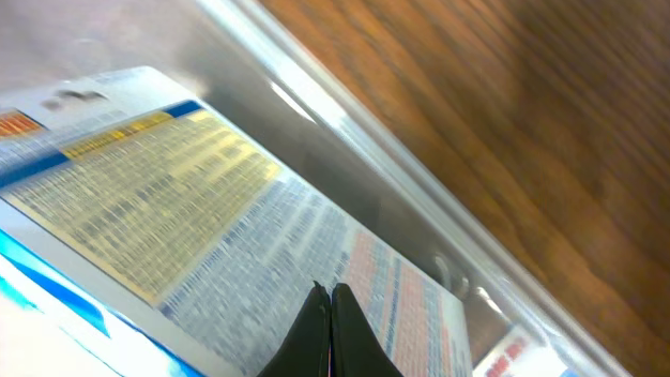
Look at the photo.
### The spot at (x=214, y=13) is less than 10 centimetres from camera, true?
no

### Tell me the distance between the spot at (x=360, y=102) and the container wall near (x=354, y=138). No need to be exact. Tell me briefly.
~2 centimetres

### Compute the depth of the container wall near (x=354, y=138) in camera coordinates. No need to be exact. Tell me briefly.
Roughly 18 centimetres from the viewpoint.

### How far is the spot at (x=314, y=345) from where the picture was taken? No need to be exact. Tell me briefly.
Estimated at 6 centimetres.

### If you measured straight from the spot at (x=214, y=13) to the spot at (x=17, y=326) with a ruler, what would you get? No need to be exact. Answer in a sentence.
The distance is about 21 centimetres.

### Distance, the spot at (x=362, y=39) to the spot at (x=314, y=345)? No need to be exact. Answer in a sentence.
It comes to 15 centimetres.

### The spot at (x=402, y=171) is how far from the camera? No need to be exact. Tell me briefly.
18 centimetres.

